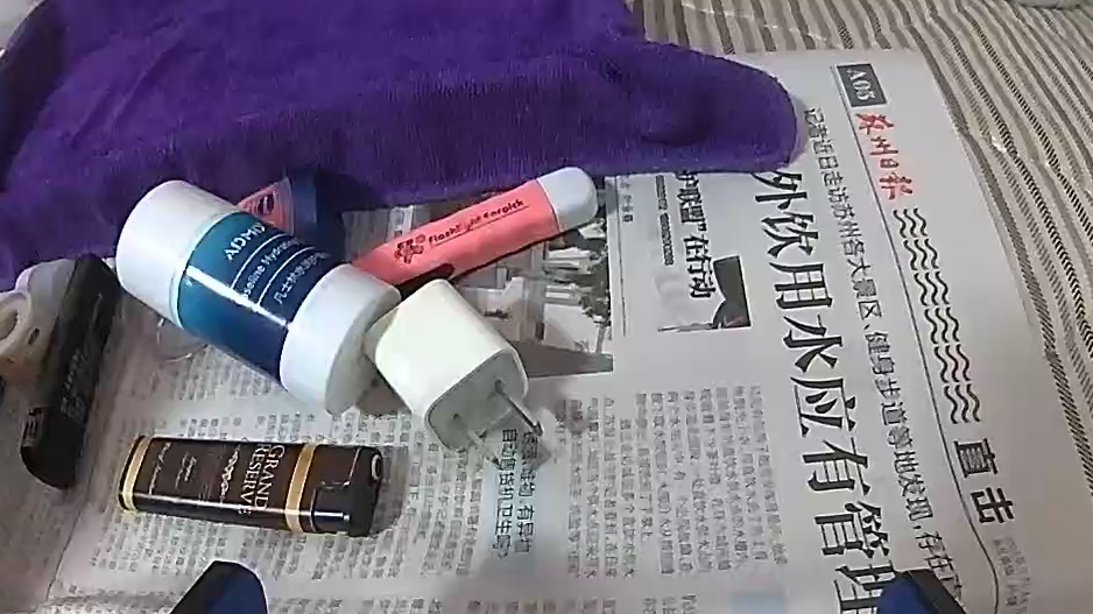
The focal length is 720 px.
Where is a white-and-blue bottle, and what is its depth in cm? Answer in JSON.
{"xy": [256, 296], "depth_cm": 15.8}
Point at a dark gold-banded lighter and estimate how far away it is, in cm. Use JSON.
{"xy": [256, 488], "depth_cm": 16.3}
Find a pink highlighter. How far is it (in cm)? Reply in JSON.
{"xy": [478, 238], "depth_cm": 19.5}
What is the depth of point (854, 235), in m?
0.189
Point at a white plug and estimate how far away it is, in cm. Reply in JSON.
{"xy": [455, 378], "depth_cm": 15.7}
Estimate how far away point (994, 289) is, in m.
0.175
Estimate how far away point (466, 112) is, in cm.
19.5
